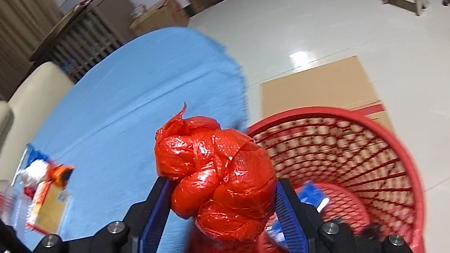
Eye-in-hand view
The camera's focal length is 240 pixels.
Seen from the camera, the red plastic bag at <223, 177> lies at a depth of 10.6cm.
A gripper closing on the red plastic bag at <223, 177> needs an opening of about 7.1cm.
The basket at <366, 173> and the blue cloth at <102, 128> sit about 42.4cm from each other.
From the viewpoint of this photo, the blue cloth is 39.5cm away.
